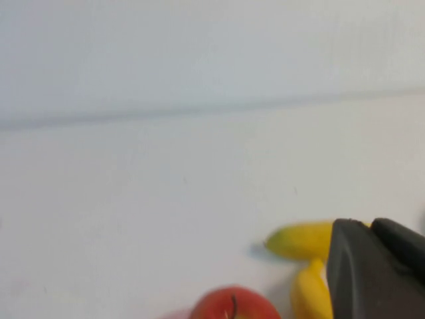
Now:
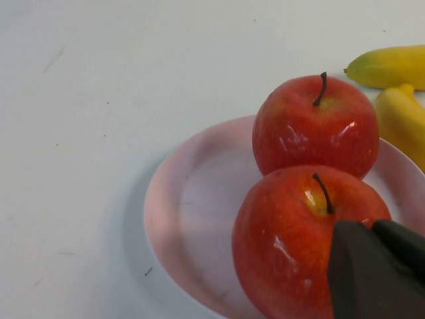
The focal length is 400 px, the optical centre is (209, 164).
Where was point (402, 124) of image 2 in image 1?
[312, 314]
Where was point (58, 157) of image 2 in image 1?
out of view
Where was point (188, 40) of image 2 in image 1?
[125, 207]
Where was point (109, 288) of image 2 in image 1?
out of view
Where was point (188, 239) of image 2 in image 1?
out of view
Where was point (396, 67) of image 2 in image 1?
[305, 244]
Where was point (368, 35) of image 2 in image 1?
[282, 199]
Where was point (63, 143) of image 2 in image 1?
out of view
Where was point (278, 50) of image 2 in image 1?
[207, 218]
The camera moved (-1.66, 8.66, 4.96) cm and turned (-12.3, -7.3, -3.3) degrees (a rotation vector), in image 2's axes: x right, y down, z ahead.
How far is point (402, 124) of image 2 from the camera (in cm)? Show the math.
Match in image 1: (312, 314)
Lens distortion: small
With the camera's turn undone = (312, 314) rotated by (12.3, 7.3, 3.3) degrees = (355, 233)
Disparity in y = 233 - 124 = 109 px
Pixels from centre = 233 - 164 = 69 px
Depth = (focal length × move down - pixels from centre × move ahead) / disparity = (400 × 8.66 - 69 × 4.96) / 109 = (3464 - 342.24) / 109 = 3121.76 / 109 = 28.6 cm
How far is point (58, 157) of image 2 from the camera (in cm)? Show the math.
Match in image 1: out of view, so can't triangulate
Depth by eye ≈ 33.9 cm
